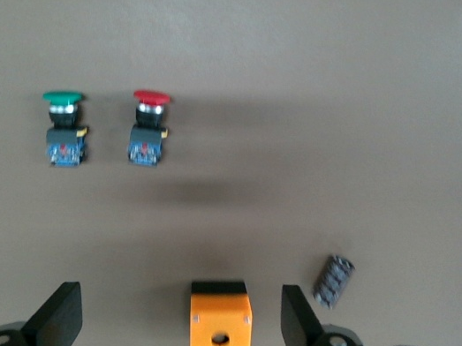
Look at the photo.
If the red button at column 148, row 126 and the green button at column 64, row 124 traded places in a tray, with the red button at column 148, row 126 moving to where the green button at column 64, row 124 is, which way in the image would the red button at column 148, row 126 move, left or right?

left

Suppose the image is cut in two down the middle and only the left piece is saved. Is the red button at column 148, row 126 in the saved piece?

yes

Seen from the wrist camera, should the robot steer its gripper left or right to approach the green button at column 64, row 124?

left

